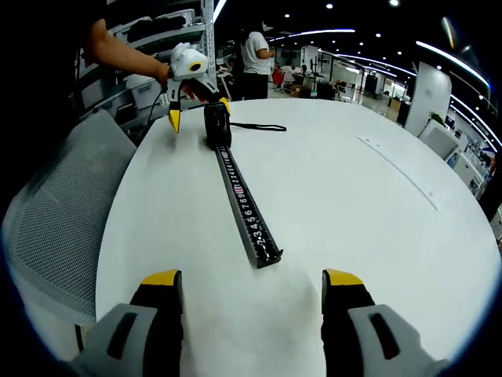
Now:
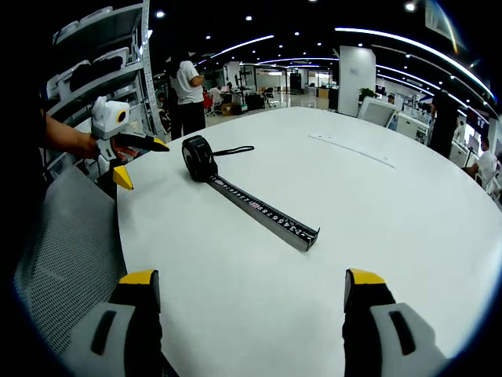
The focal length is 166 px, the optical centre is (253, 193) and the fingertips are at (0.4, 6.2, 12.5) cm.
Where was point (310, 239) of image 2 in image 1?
[269, 257]
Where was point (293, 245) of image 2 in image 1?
[249, 255]
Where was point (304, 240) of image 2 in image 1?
[258, 256]
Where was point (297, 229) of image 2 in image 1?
[261, 238]
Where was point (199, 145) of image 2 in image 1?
[215, 112]
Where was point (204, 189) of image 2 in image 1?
[208, 157]
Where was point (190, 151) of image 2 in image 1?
[207, 115]
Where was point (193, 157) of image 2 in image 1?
[208, 122]
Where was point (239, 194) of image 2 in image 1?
[233, 173]
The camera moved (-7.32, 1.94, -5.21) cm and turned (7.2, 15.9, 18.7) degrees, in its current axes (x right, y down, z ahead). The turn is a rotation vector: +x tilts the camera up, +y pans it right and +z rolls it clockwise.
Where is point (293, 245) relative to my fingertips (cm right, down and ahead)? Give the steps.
Match in image 1: (249, 255)
Lens distortion: small
Without the rotation = (249, 255) rotated by (-7.2, -15.9, -18.7) degrees = (227, 288)
Disparity in x = 227 - 293 = -66 px
Pixels from centre = 227 - 253 = -26 px
Depth = (focal length * move right - pixels from centre * move ahead) / disparity = (166 * (-7.32) - (-26) * (-5.21)) / (-66) = (-1215.12 - 135.46) / (-66) = -1350.58 / (-66) = 20.5 cm
Right of the camera ~ 5.2 cm
Down from the camera ~ 6.8 cm
From the fingertips = (right, down, depth) - fingertips = (5.2, 6.8, 20.5) - (0.4, 6.2, 12.5) = (4.8, 0.6, 8.0) cm
Is that point where the fingertips would close? no
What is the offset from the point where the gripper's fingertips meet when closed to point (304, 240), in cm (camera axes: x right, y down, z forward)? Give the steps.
Match in image 1: (258, 256)
Lens distortion: small
Without the rotation = (258, 256) rotated by (-7.2, -15.9, -18.7) degrees = (236, 284)
Disparity in x = 236 - 304 = -68 px
Pixels from centre = 236 - 253 = -17 px
Depth = (focal length * move right - pixels from centre * move ahead) / disparity = (166 * (-7.32) - (-17) * (-5.21)) / (-68) = (-1215.12 - 88.57) / (-68) = -1303.69 / (-68) = 19.2 cm
Right of the camera ~ 6.3 cm
Down from the camera ~ 5.8 cm
From the fingertips = (right, down, depth) - fingertips = (6.3, 5.8, 19.2) - (0.4, 6.2, 12.5) = (5.9, -0.4, 6.7) cm
Is that point where the fingertips would close? no
